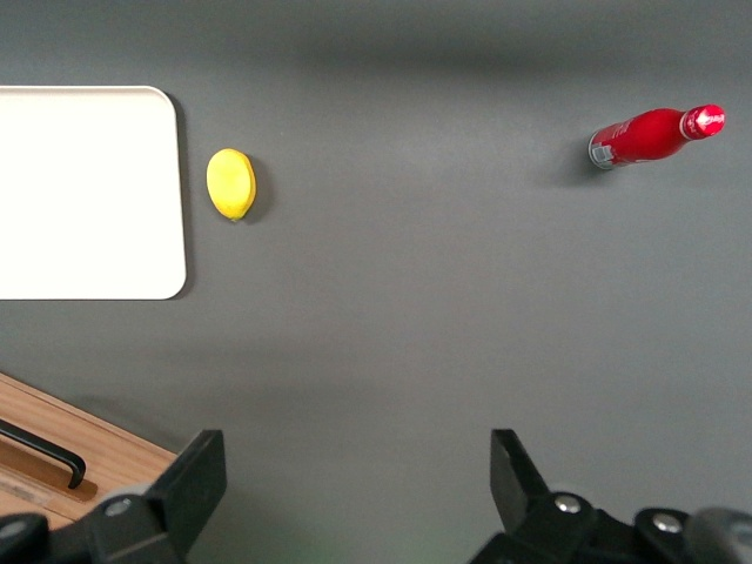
(1) Starting at the dimpled yellow lemon in the picture, would you move down or up to reach the black handle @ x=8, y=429?
Solution: down
(2) I'm trying to figure out the layout here. Is the dimpled yellow lemon on the left or the right of the black handle in the photo?
Solution: right
(3) Is the dimpled yellow lemon slimmer than 4 centimeters? (Y/N)
Solution: N.
